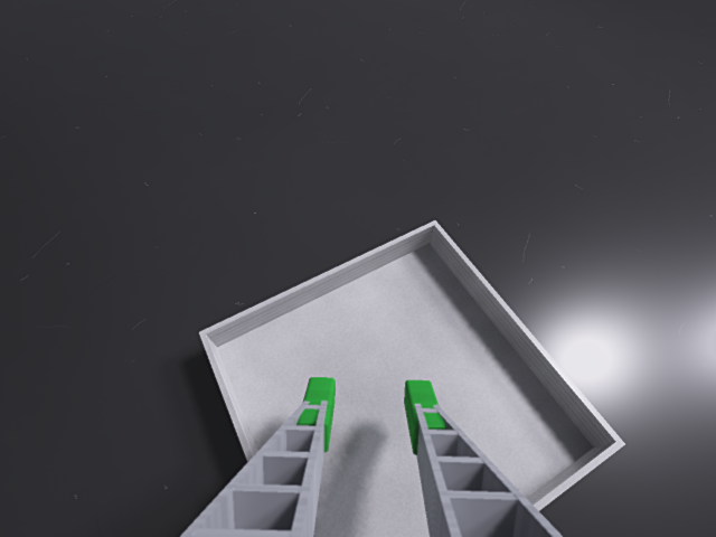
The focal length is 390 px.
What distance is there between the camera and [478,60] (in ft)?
0.943

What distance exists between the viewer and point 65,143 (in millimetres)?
241

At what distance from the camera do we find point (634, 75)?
0.913 ft

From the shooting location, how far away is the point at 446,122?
25.2cm

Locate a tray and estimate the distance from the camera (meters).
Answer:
(370, 358), 0.167 meters

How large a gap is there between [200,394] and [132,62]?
25.8cm

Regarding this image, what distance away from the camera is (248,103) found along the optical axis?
26.2 cm

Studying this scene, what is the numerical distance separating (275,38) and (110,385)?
0.883 ft

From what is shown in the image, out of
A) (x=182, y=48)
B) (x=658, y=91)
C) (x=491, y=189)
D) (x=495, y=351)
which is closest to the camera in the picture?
(x=495, y=351)

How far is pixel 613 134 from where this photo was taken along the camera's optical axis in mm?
246

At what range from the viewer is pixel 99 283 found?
7.47 inches

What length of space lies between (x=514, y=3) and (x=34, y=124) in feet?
1.223

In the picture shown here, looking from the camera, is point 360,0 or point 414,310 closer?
point 414,310

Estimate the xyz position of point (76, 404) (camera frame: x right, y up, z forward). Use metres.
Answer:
(-0.115, -0.056, 0.160)

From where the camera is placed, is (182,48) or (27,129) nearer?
(27,129)

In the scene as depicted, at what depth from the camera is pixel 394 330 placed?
174 mm

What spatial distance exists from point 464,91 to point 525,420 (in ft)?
0.704

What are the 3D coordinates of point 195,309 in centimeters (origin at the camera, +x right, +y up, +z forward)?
(-7.6, -1.9, 18.3)
